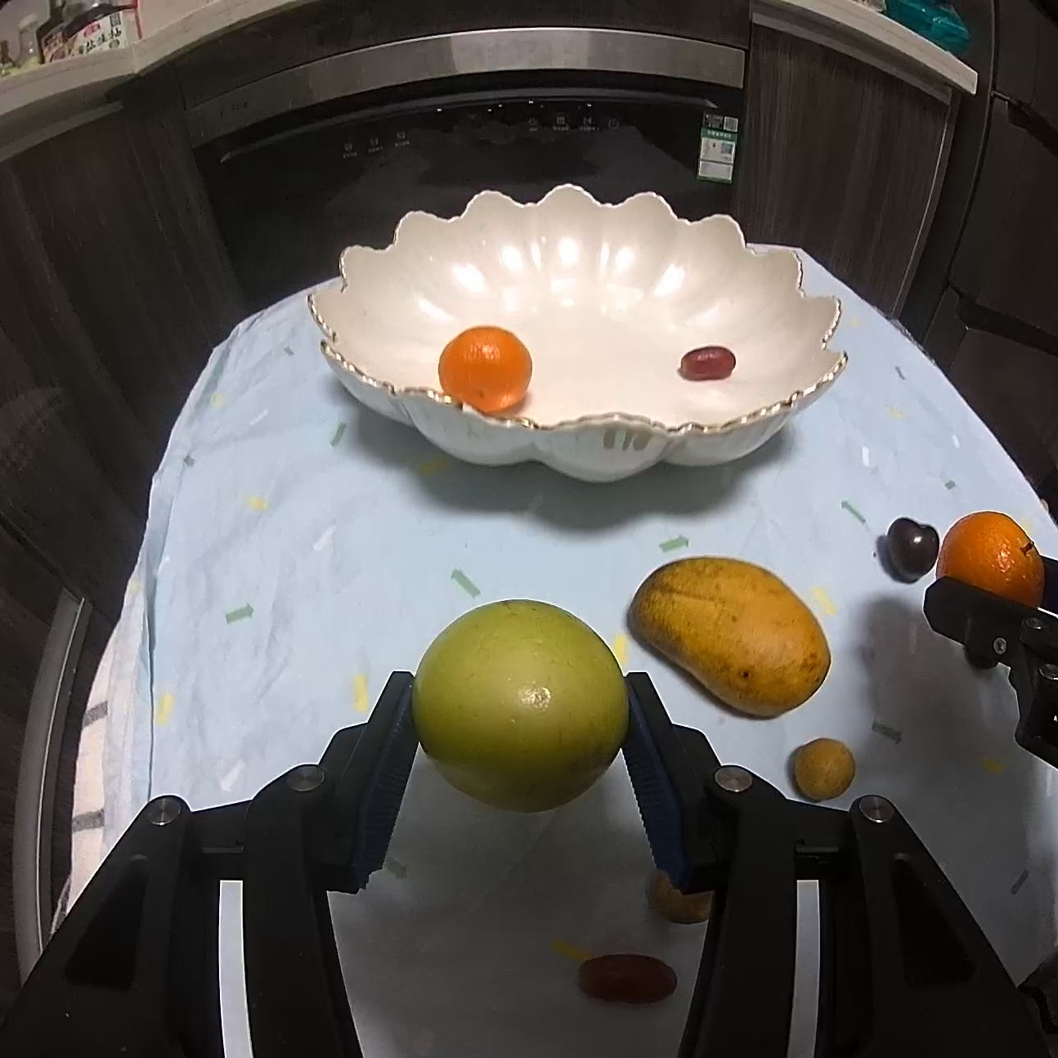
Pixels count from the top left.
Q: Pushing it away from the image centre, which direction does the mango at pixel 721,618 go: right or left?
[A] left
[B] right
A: B
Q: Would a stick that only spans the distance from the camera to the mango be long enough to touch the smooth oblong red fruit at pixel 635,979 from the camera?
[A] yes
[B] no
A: A
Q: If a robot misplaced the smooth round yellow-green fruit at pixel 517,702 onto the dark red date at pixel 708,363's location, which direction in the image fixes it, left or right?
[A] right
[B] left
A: B
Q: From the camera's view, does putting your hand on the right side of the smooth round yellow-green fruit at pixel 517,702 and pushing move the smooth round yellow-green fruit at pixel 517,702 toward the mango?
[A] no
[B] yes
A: A
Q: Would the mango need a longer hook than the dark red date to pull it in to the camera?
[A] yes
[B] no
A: B
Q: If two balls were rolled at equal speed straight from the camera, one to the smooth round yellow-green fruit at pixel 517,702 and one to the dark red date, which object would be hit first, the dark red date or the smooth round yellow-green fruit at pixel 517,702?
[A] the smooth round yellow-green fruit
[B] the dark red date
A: A
